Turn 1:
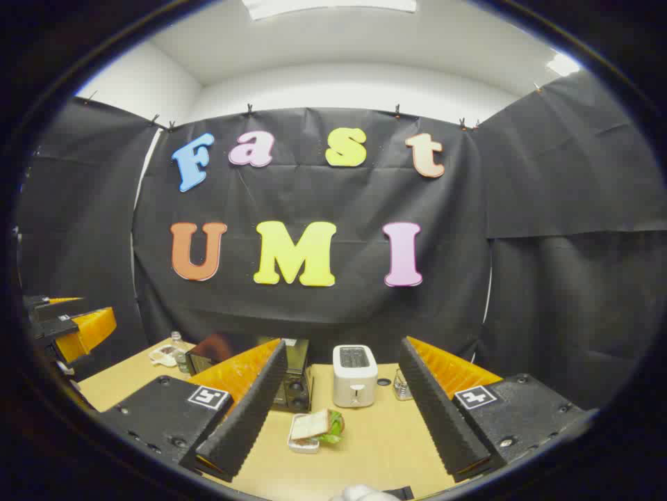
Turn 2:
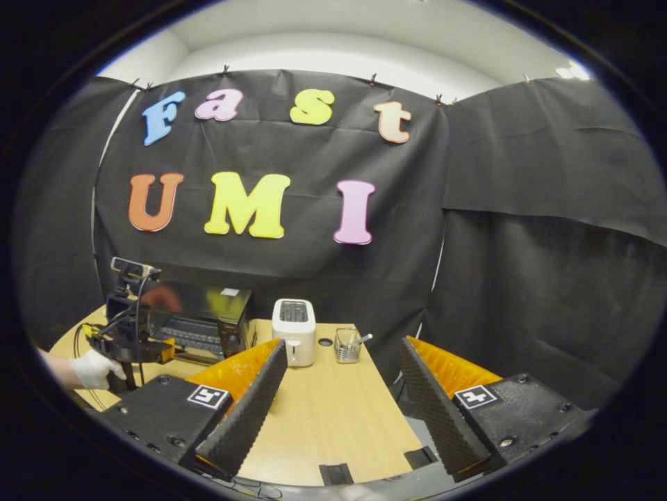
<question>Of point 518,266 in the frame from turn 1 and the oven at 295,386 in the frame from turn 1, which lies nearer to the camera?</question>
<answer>the oven at 295,386 in the frame from turn 1</answer>
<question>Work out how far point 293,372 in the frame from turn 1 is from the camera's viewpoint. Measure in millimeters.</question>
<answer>roughly 458 mm</answer>
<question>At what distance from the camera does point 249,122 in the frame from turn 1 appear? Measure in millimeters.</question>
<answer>roughly 936 mm</answer>
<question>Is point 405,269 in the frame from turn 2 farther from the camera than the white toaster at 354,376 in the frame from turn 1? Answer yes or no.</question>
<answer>yes</answer>
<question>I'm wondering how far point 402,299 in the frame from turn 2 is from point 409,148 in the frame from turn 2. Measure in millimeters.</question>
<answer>roughly 853 mm</answer>
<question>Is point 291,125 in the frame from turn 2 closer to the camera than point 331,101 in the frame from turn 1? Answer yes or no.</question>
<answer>yes</answer>
